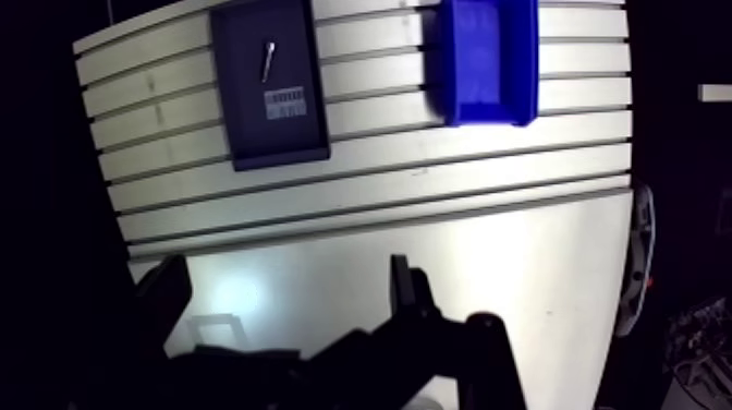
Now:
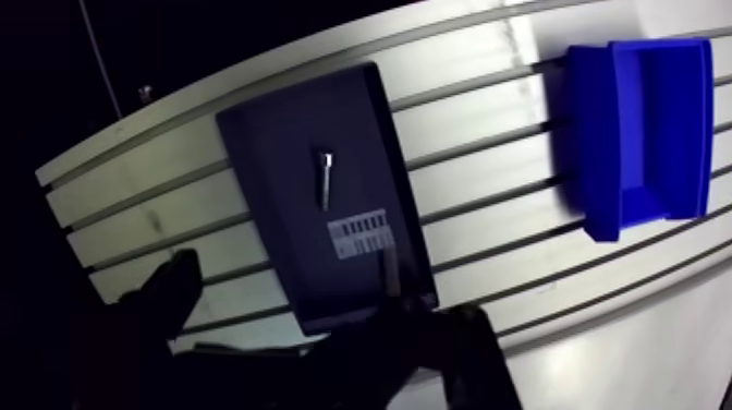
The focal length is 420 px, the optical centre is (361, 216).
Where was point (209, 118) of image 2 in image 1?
[206, 16]
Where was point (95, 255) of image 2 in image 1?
[100, 108]
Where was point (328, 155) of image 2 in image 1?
[272, 43]
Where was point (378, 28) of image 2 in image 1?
out of view
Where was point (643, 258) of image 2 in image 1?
[504, 166]
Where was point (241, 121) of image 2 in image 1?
[224, 19]
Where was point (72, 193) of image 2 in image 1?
[95, 60]
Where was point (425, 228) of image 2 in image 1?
[328, 105]
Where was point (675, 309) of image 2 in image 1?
[540, 220]
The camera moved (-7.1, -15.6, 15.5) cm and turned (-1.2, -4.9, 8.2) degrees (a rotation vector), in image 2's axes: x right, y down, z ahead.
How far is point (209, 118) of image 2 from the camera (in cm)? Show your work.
In image 1: (206, 16)
Lens distortion: too large to triangulate
Estimated depth ≈ 32.2 cm
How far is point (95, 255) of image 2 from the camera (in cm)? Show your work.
In image 1: (100, 108)
Lens distortion: too large to triangulate
Estimated depth ≈ 37.5 cm
